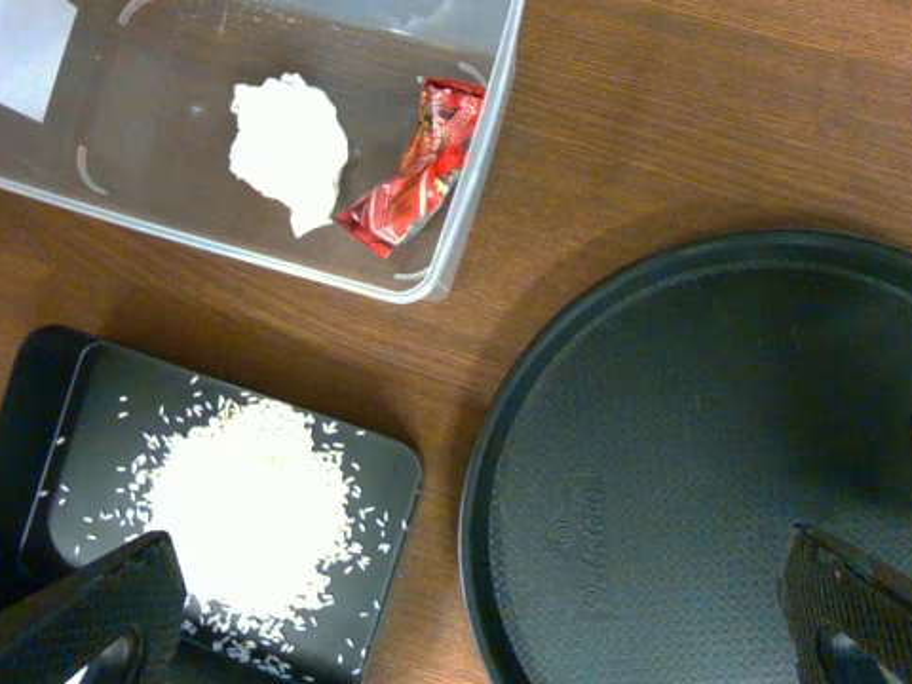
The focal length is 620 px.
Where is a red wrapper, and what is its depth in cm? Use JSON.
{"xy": [394, 209], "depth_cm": 37.5}
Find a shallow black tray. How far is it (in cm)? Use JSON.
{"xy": [715, 399], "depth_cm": 37.2}
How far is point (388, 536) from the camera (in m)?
0.388
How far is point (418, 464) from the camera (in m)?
0.384
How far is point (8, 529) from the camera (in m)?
0.405
